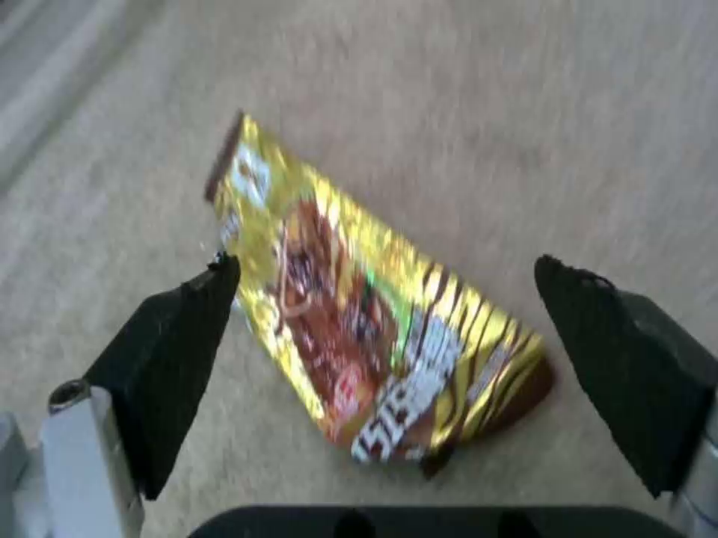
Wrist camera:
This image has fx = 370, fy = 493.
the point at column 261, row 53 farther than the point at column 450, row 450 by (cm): 15.0
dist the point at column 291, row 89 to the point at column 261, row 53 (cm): 5.5
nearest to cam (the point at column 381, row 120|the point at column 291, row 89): point at column 381, row 120
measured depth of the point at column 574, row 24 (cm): 19.1
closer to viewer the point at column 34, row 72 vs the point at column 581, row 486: point at column 581, row 486
